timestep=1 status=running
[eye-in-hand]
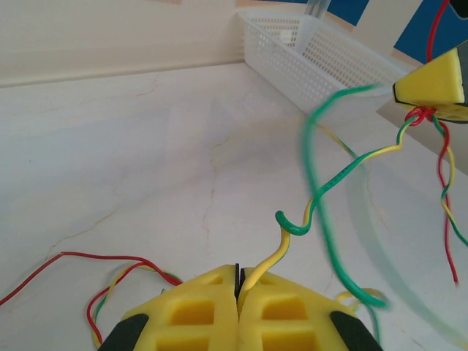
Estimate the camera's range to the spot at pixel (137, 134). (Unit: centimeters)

About 42.5cm

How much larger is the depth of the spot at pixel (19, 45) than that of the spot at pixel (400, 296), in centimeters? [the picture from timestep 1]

About 8.4cm

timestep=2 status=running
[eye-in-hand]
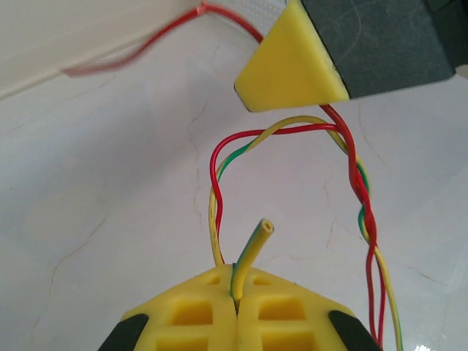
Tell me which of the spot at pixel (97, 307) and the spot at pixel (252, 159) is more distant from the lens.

The spot at pixel (252, 159)

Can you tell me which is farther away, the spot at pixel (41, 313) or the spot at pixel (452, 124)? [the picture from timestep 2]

The spot at pixel (452, 124)

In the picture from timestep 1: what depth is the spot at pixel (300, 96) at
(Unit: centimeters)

About 57.5cm

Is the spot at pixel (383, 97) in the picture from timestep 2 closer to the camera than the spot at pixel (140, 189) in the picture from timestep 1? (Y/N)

N

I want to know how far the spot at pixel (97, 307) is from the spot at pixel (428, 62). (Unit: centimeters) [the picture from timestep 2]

About 31.1cm

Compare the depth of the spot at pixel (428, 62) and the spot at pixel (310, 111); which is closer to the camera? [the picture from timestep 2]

The spot at pixel (428, 62)

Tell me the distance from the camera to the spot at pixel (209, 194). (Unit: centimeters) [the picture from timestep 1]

About 37.8cm

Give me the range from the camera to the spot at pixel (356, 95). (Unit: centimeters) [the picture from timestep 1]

About 47.2cm

